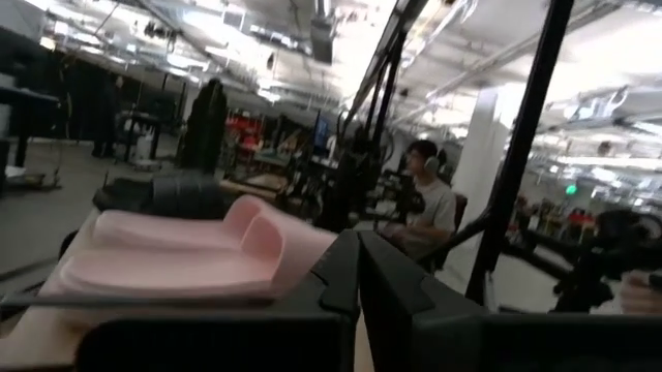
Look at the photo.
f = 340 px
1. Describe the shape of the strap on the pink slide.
A curved, arched band
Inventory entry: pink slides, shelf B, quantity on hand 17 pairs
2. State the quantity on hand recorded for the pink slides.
The recorded quantity on hand is 17 pairs.
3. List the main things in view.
Pink slides, a black gripper, a seated person wearing headphones, black frame bars, and a cluttered workshop with ceiling lights are in view.
4. How far is the pink slide at 186,253 away from the spot at pixel 241,179? Use metres. Leave out the unit.
1.97
5. What's the depth of the spot at pixel 252,62 in this frame? Use metres. Leave out the unit.
5.61
6. Which is farther from the spot the photo was taken from, the spot at pixel 176,43 or the pink slide at 186,253?
spot at pixel 176,43
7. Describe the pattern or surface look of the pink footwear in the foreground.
Plain and smooth-looking
8. How far is the spot at pixel 252,62 located from the spot at pixel 410,115? Use metres. Leave out the unit.
2.80
